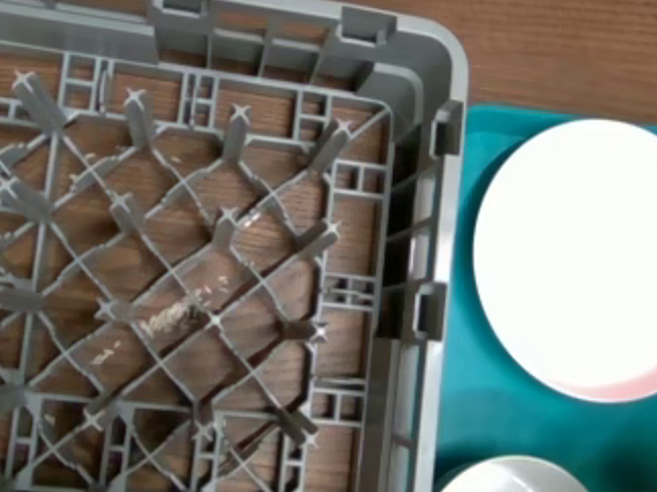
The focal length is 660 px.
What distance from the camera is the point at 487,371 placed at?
0.44 metres

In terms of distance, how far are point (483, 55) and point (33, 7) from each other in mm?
288

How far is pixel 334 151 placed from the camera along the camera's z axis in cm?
40.5

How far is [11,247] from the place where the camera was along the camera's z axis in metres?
0.38

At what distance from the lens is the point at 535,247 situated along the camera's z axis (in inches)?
17.64

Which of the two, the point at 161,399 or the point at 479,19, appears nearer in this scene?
the point at 161,399

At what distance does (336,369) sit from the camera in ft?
1.32

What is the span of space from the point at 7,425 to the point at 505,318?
311 mm

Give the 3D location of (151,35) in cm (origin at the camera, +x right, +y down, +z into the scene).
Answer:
(-9.8, -11.6, 36.8)

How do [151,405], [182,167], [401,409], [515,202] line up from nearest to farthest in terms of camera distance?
1. [401,409]
2. [151,405]
3. [182,167]
4. [515,202]

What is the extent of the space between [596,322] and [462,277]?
0.10 meters

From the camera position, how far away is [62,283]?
0.38 m

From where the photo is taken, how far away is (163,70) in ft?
1.32

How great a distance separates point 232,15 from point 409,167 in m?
0.13

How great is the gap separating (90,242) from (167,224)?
0.153 ft

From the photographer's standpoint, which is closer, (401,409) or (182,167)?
(401,409)

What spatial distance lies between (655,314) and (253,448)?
28.9 centimetres

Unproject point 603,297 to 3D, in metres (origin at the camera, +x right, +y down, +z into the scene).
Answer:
(0.187, 0.036, 0.455)

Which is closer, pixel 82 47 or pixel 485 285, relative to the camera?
pixel 82 47

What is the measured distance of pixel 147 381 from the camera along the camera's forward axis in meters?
0.38

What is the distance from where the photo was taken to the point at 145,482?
37.2cm

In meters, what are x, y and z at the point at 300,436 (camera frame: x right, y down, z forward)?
(-0.017, 0.113, 0.385)

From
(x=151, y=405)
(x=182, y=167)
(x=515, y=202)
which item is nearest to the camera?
(x=151, y=405)
